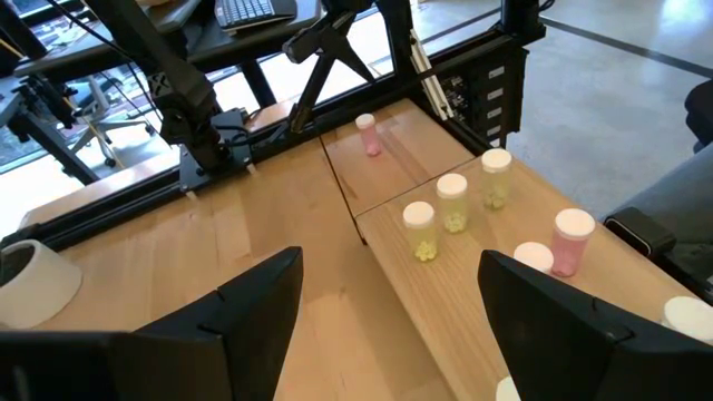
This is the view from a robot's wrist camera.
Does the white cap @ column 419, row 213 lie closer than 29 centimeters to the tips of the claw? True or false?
True.
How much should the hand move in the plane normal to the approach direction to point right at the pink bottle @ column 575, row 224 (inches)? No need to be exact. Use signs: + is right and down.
(+6, +2)
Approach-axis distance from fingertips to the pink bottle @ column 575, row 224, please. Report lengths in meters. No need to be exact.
0.15
